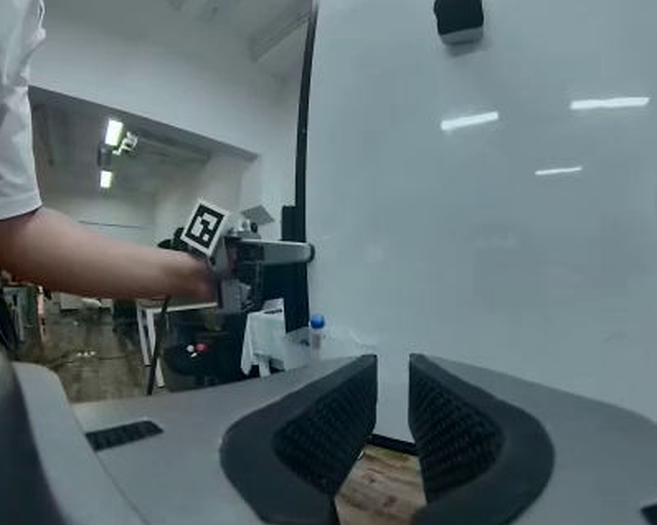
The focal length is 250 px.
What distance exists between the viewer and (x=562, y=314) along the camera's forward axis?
14.3cm

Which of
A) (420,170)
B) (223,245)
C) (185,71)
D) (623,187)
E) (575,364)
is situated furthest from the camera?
(185,71)

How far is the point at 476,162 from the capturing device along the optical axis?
187 mm

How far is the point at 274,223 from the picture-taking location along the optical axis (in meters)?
2.437

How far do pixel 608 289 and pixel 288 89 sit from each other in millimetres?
2982

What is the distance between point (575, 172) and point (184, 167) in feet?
18.379

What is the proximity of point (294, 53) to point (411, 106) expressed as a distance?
264.9cm

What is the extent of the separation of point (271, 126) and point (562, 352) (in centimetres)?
276.7

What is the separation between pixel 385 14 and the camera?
0.238 m

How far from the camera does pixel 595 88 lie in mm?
104

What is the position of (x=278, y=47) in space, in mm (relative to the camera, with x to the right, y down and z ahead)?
(-605, -2004, 1954)

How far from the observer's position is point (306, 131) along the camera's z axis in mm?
324

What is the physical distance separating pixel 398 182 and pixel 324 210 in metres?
0.103

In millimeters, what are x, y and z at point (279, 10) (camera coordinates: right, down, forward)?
(-597, -2195, 1668)

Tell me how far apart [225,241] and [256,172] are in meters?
2.275

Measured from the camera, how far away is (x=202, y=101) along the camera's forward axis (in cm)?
187.6

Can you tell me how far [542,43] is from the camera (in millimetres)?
127

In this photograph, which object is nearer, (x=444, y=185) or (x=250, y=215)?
(x=444, y=185)

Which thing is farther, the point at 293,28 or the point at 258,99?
the point at 258,99

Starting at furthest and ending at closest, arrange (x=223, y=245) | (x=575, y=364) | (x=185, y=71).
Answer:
1. (x=185, y=71)
2. (x=223, y=245)
3. (x=575, y=364)

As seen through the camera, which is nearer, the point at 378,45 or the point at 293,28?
the point at 378,45

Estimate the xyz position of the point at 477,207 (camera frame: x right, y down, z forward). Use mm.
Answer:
(130, -48, 190)

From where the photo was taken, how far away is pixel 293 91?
231.0 cm
